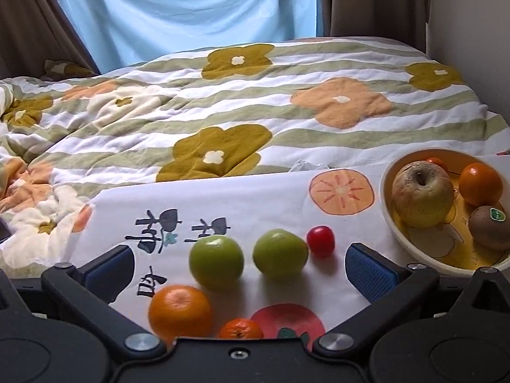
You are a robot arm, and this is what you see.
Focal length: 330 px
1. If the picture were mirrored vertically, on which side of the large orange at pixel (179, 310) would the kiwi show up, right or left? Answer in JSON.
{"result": "right"}
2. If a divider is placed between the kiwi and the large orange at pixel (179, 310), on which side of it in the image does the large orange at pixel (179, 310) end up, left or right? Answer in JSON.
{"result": "left"}
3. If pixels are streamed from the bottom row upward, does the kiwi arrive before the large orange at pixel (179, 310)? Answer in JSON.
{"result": "no"}
